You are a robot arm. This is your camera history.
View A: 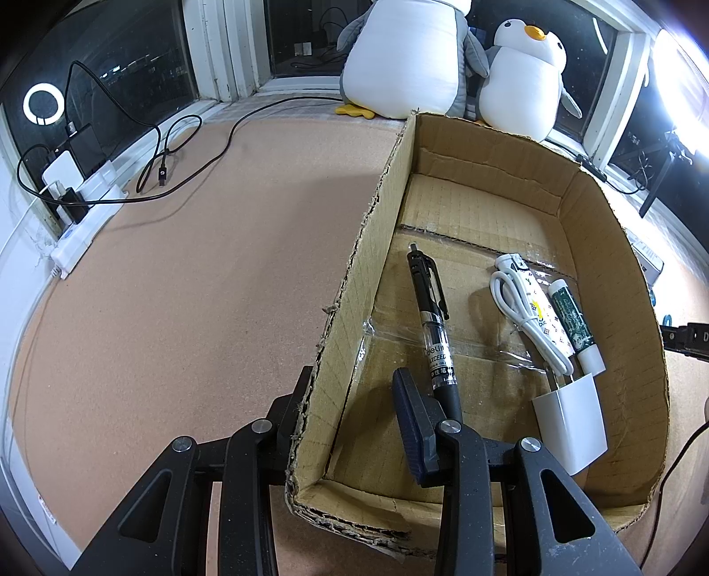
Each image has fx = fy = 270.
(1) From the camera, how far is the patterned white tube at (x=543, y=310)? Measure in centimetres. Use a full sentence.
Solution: From the lens, the patterned white tube at (x=543, y=310) is about 14.0 cm away.
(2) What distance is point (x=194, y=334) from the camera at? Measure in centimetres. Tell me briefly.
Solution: Looking through the camera, point (x=194, y=334) is about 14.5 cm away.
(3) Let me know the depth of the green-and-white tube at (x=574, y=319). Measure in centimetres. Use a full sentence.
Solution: Looking through the camera, the green-and-white tube at (x=574, y=319) is about 13.2 cm away.
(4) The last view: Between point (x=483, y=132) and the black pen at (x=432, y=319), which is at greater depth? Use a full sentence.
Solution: Of point (x=483, y=132) and the black pen at (x=432, y=319), the one sitting further away is point (x=483, y=132).
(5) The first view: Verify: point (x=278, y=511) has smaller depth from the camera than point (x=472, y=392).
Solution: yep
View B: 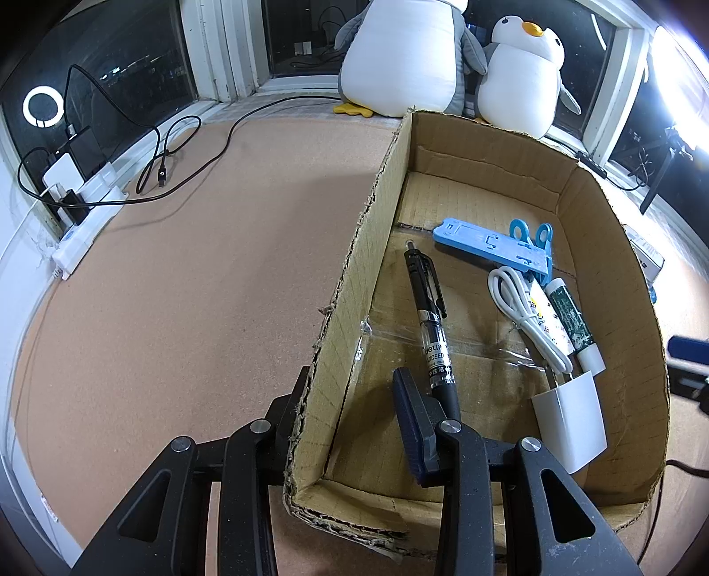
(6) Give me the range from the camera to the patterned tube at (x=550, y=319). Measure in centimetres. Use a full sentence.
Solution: From where the picture was taken, the patterned tube at (x=550, y=319) is about 13.6 cm away.
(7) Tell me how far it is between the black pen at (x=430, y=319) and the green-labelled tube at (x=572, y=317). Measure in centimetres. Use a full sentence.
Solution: The black pen at (x=430, y=319) and the green-labelled tube at (x=572, y=317) sit about 9.8 cm from each other.
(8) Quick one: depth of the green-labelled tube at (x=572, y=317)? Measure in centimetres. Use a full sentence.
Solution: In this image, the depth of the green-labelled tube at (x=572, y=317) is roughly 13.3 cm.
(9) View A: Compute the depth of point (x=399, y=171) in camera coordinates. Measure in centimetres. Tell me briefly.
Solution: The range from the camera to point (x=399, y=171) is 15.7 cm.
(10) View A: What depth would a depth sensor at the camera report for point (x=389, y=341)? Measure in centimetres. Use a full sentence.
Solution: Seen from the camera, point (x=389, y=341) lies at a depth of 14.1 cm.
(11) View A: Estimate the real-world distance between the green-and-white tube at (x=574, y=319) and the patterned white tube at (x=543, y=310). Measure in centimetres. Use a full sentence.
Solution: The straight-line distance between the green-and-white tube at (x=574, y=319) and the patterned white tube at (x=543, y=310) is 2.5 cm.
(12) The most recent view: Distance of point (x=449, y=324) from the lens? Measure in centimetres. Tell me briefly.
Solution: Point (x=449, y=324) appears at a camera distance of 14.6 cm.
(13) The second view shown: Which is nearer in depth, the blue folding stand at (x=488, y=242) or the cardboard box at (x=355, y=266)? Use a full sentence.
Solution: When the blue folding stand at (x=488, y=242) and the cardboard box at (x=355, y=266) are compared by distance to the camera, the closer is the cardboard box.
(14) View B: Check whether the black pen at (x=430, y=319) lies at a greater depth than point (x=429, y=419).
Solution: yep
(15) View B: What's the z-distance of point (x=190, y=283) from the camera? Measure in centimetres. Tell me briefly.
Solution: The distance from the camera to point (x=190, y=283) is 16.5 cm.
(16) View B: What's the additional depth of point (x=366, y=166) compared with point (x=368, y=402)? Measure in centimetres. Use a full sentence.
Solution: The difference in camera distance, point (x=366, y=166) minus point (x=368, y=402), is 10.9 cm.
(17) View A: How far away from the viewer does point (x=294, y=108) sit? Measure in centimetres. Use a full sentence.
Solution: From where the picture was taken, point (x=294, y=108) is about 33.5 cm away.
